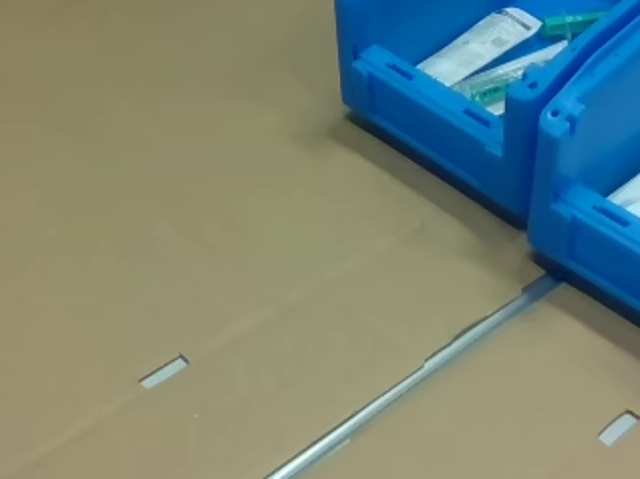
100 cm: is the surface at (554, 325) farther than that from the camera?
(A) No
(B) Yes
A
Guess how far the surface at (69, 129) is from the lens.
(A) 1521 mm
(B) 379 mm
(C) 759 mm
C
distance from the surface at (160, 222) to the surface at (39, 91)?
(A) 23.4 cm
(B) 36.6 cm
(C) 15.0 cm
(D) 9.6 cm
C
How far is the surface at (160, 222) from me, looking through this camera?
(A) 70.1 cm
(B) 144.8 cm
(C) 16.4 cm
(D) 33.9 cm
A
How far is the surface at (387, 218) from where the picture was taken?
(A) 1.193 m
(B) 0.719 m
B
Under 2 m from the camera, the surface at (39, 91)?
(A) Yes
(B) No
A
